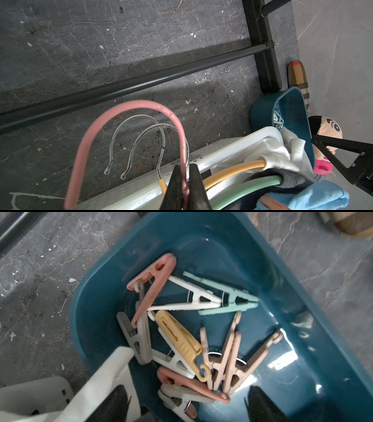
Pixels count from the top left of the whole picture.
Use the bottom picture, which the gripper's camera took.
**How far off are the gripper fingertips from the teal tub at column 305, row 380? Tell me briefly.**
I estimate 145 millimeters.

